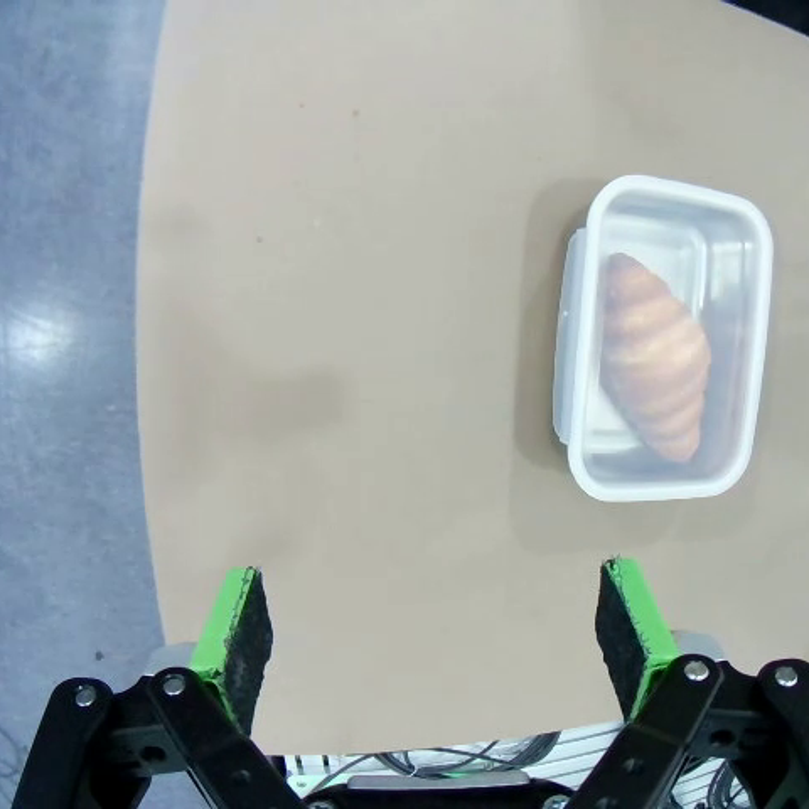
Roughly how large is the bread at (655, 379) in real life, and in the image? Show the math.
Actual size ≈ 12.3 cm
Endpoints: (654, 450), (658, 276)
Apparent size = √((658 − 654)² + (450 − 276)²) = 174 px
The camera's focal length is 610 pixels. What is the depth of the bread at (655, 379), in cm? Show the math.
Depth = focal length × actual size / apparent size = 610 × 12.3 / 174 = 43.1 cm
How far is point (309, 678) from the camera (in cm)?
41.1
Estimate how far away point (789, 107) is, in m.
0.402
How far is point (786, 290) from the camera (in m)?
0.431
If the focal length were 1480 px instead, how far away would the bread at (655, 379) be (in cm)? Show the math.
Depth = focal length × actual size / apparent size = 1480 × 12.3 / 174 = 104.6 cm
